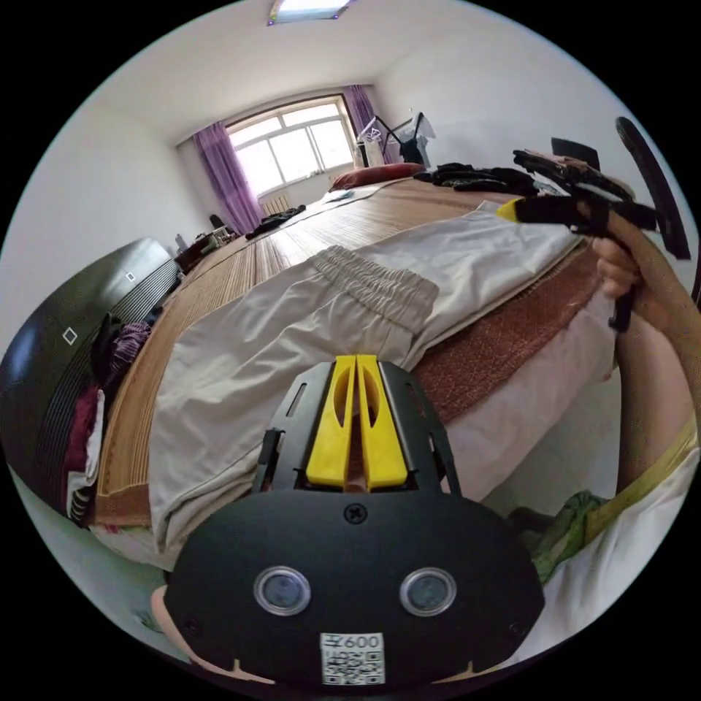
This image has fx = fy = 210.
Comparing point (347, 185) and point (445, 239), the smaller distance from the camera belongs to point (445, 239).
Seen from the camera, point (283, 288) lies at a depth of 44 cm.
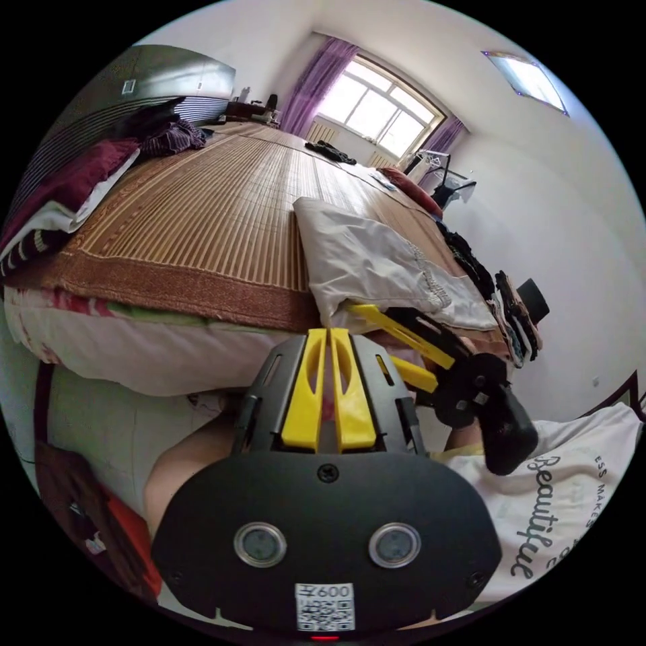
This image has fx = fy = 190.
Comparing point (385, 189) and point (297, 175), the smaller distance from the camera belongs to point (297, 175).
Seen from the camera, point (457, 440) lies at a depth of 66 cm.
